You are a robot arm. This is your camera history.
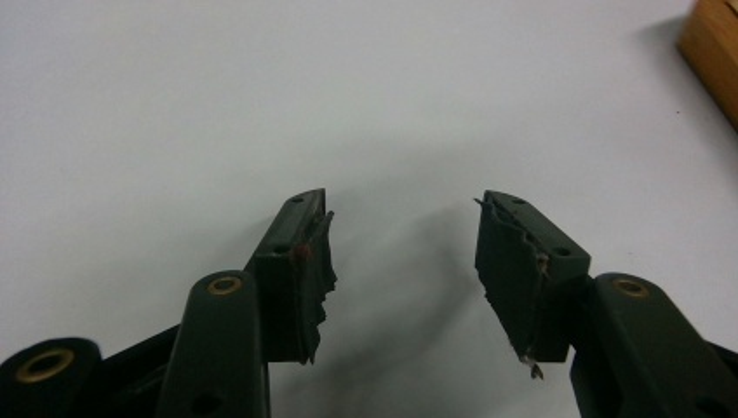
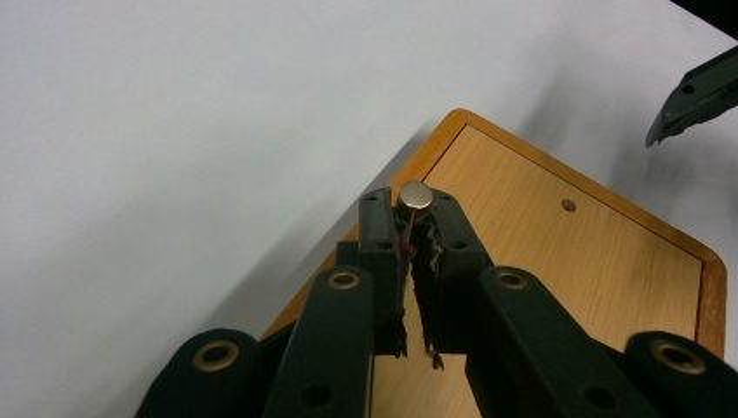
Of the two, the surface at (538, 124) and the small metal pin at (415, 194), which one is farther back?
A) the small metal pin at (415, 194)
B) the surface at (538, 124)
B

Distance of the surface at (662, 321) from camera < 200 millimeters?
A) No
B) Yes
B

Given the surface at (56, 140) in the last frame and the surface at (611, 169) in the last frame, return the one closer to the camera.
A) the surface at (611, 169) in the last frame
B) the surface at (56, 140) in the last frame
B

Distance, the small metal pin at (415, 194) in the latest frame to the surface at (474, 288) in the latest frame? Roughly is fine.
27 millimeters

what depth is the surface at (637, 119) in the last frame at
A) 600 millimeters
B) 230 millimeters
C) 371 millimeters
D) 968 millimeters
B

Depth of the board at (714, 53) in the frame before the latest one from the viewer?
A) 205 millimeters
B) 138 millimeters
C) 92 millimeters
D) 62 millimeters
B

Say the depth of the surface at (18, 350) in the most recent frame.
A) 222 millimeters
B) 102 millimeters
B

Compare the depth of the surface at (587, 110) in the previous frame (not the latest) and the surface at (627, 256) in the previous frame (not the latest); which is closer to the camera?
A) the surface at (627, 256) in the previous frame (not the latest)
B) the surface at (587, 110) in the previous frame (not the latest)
A

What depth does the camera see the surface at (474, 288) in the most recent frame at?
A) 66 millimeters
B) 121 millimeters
A

